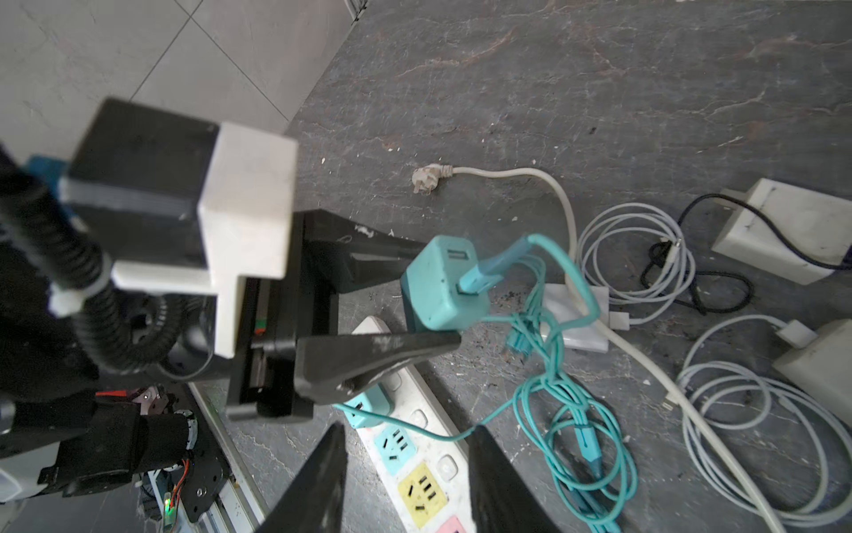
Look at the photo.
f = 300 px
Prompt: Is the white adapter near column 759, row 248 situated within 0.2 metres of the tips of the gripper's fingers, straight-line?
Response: no

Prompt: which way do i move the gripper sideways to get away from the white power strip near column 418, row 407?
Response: left

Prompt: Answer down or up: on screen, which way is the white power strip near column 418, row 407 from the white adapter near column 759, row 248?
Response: down

